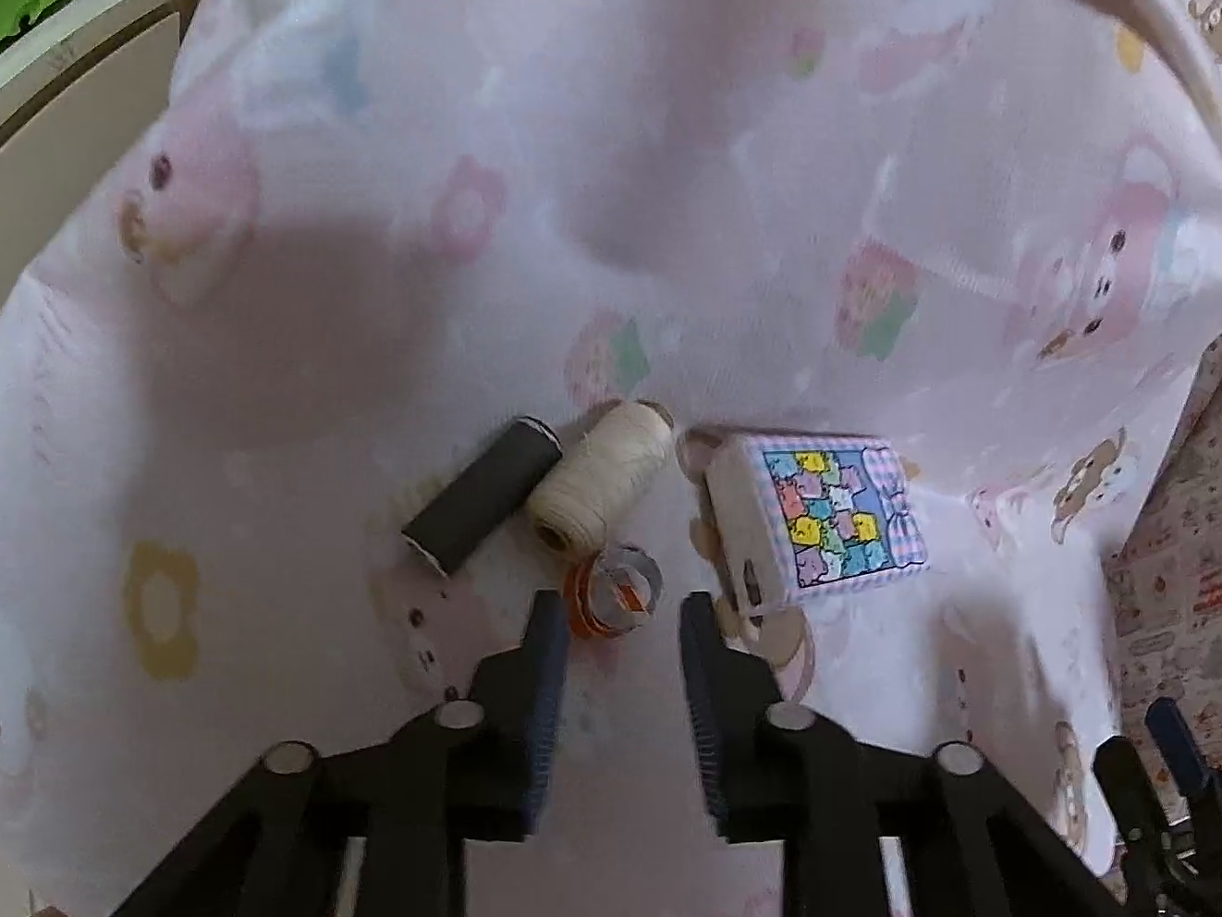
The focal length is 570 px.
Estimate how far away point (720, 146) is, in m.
0.117
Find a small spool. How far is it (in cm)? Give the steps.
Position in the image: (604, 475)
Edges: (569, 452), (636, 501)
Span in the image = sqrt((636 - 569)**2 + (501 - 452)**2) = 83 px
True span ~ 2.3 cm
Distance = focal length * true span / span in the image = 570 * 2.3 / 83 = 15.8 cm
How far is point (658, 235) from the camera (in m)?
0.142
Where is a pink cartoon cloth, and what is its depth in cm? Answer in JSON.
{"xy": [815, 138], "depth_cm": 11.2}
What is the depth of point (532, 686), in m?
0.083
